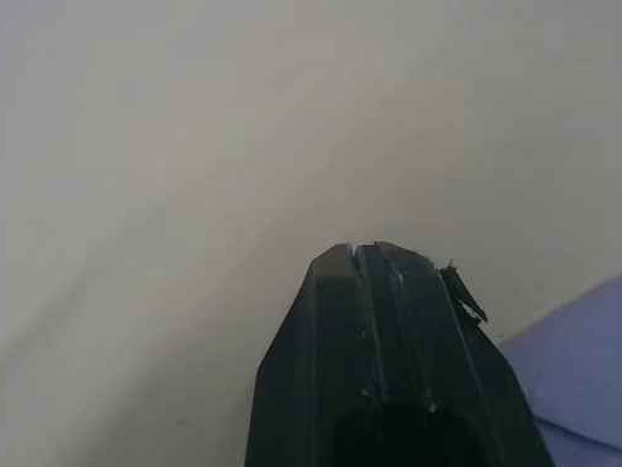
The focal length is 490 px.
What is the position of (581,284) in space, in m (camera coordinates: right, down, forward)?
(0.067, 0.013, 0.118)

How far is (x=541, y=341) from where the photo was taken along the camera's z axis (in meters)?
0.111

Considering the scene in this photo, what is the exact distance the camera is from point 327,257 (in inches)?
3.17

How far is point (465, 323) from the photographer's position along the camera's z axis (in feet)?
0.215

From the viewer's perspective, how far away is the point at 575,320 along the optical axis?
0.113 meters

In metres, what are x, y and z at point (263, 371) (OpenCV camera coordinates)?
(-0.006, 0.018, 0.065)

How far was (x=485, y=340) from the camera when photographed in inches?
2.52

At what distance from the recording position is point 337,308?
66mm

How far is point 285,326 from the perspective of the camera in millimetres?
69

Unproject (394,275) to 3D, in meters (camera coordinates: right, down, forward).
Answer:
(0.012, 0.006, 0.071)

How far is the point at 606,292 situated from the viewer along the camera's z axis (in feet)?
0.383

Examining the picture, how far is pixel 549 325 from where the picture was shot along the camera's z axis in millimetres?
113
